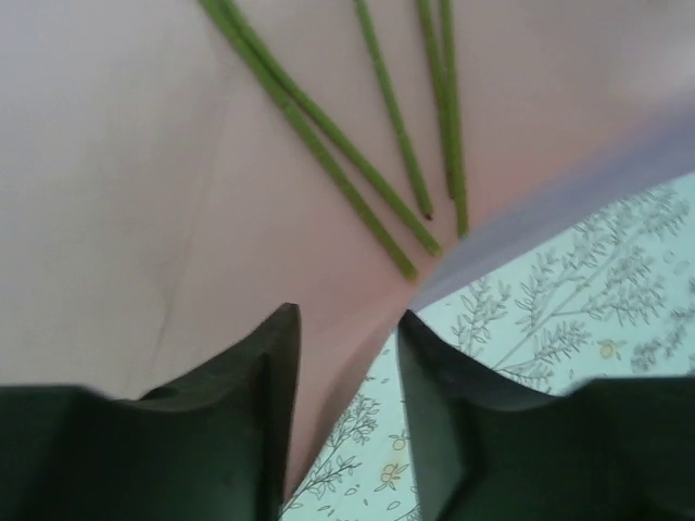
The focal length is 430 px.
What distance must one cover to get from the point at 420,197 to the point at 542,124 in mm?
72

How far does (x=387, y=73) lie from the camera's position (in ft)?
0.58

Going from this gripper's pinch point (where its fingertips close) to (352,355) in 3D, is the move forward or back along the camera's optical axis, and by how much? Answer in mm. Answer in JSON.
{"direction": "forward", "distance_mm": 40}

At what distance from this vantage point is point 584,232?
0.21 m

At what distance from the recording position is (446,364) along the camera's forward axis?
0.09m

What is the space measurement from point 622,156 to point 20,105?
0.869 ft

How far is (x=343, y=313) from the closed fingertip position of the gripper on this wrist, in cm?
3.7

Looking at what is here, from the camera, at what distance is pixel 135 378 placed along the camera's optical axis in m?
0.17

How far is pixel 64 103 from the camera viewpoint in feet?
0.50

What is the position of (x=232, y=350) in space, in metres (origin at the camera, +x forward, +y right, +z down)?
(0.102, -0.026, 0.021)

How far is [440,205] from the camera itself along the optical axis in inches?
7.57

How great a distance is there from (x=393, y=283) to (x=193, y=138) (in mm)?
102

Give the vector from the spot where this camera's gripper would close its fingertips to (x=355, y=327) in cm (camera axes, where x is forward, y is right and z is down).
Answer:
(3.9, 0.4, 1.0)

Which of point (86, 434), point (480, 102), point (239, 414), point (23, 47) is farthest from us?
point (480, 102)

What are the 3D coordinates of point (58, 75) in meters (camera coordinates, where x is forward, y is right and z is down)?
(0.151, -0.102, -0.067)

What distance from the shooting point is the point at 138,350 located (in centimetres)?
16.7

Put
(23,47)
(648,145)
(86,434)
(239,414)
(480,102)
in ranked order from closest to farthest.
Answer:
(86,434) → (239,414) → (23,47) → (480,102) → (648,145)

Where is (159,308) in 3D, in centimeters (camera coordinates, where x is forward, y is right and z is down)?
(16.7, -7.3, 1.9)

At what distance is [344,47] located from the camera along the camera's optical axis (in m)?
0.17

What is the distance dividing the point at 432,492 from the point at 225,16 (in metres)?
0.17

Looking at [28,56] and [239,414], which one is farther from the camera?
[28,56]

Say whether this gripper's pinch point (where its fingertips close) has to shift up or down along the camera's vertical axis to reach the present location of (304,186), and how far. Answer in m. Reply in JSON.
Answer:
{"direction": "up", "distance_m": 0.050}

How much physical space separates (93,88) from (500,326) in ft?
0.66

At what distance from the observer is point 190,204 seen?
0.546ft

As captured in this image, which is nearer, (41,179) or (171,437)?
(171,437)

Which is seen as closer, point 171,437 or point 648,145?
point 171,437

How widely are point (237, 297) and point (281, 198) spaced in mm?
45
